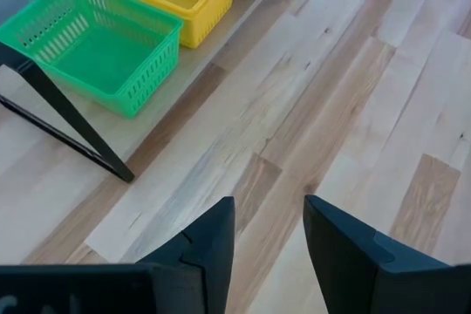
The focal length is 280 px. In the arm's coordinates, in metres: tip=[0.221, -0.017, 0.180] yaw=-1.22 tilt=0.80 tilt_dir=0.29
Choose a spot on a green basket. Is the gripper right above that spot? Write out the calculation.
Green basket: pixel (103, 43)
Going straight down, the gripper lands at: (241, 261)
Offset right in the image ≈ -0.178 m
Offset up in the image ≈ 0.254 m
Image right, in the arm's axes = (cos(yaw), sin(yaw)) = (cos(-1.22), sin(-1.22)) = (0.344, -0.939)
Image up, in the arm's axes = (-sin(yaw), cos(yaw)) = (0.939, 0.344)
Move = offset right * image right + offset up * image up = -0.178 * (0.344, -0.939) + 0.254 * (0.939, 0.344) = (0.177, 0.255) m
Target = tip + move = (0.221, -0.017) + (0.177, 0.255) = (0.398, 0.238) m
Length of the move = sqrt(0.177^2 + 0.255^2) = 0.310 m
Lined up (within 0.02 m)? 0.310 >= 0.02, so no
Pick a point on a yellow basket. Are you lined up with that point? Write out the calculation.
Yellow basket: pixel (196, 30)
Going straight down, the gripper lands at: (241, 261)
Offset right in the image ≈ -0.056 m
Offset up in the image ≈ 0.236 m
Image right, in the arm's axes = (cos(yaw), sin(yaw)) = (cos(-1.22), sin(-1.22)) = (0.344, -0.939)
Image up, in the arm's axes = (-sin(yaw), cos(yaw)) = (0.939, 0.344)
Move = offset right * image right + offset up * image up = -0.056 * (0.344, -0.939) + 0.236 * (0.939, 0.344) = (0.202, 0.134) m
Target = tip + move = (0.221, -0.017) + (0.202, 0.134) = (0.423, 0.117) m
Length of the move = sqrt(0.202^2 + 0.134^2) = 0.242 m
Lined up (within 0.02 m)? 0.242 >= 0.02, so no
